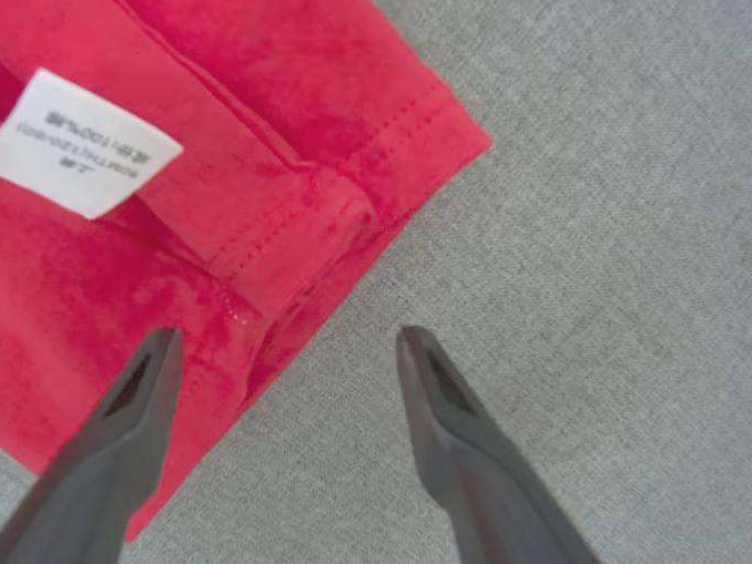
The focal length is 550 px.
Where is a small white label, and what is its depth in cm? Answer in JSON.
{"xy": [73, 150], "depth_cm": 9.1}
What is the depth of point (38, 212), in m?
0.114
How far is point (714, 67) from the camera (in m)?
0.139
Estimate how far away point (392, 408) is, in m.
0.142
